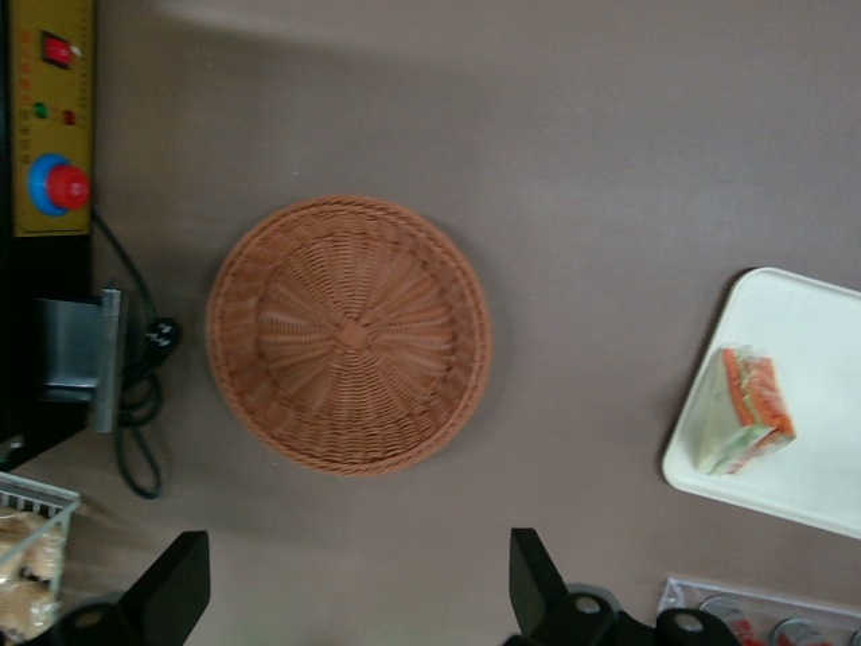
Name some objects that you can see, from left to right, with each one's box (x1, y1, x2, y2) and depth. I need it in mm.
- white plastic basket: [0, 472, 81, 595], 622 mm
- yellow control box: [9, 0, 94, 237], 467 mm
- packaged bread: [23, 525, 65, 580], 610 mm
- round wicker basket: [207, 196, 491, 475], 567 mm
- white plastic tray: [663, 268, 861, 538], 558 mm
- wrapped sandwich: [697, 347, 795, 474], 490 mm

